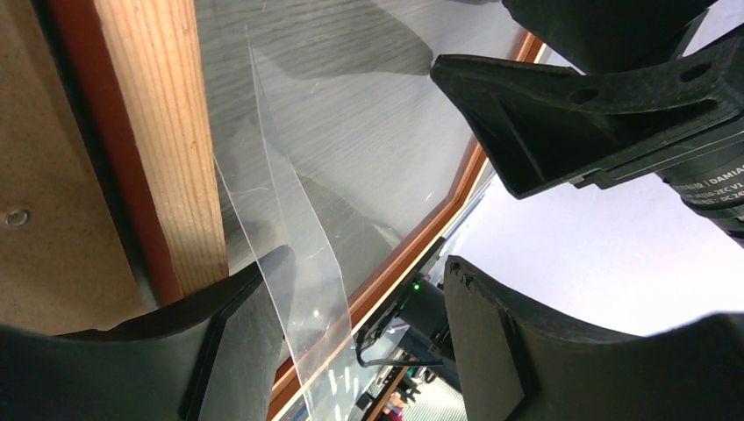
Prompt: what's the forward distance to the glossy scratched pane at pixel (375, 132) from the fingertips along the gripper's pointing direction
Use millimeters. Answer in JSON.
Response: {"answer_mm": 66}

